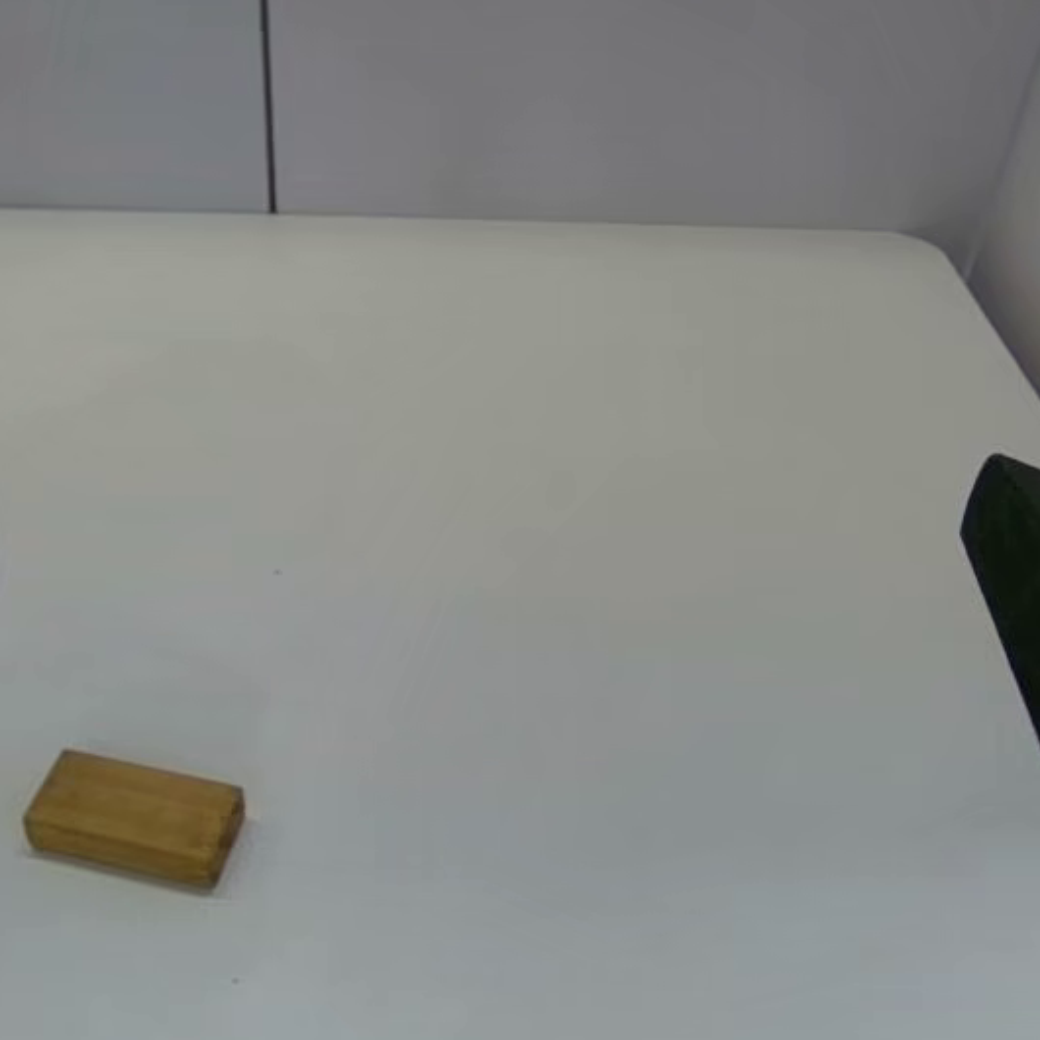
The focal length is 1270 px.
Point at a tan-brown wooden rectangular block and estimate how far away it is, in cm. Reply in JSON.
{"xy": [126, 817], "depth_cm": 34.0}
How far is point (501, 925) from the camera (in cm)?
33.2
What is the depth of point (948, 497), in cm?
47.1
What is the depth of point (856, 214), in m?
0.635
